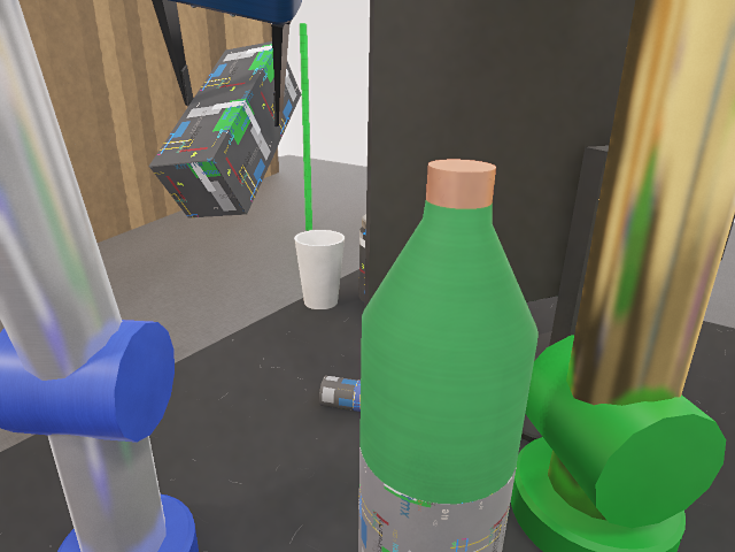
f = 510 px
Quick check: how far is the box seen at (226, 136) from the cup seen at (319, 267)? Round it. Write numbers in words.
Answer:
thirty centimetres
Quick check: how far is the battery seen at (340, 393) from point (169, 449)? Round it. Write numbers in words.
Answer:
eighteen centimetres
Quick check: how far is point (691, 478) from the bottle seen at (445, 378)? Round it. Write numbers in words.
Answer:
twenty-six centimetres
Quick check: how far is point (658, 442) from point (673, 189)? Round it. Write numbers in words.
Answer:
seventeen centimetres
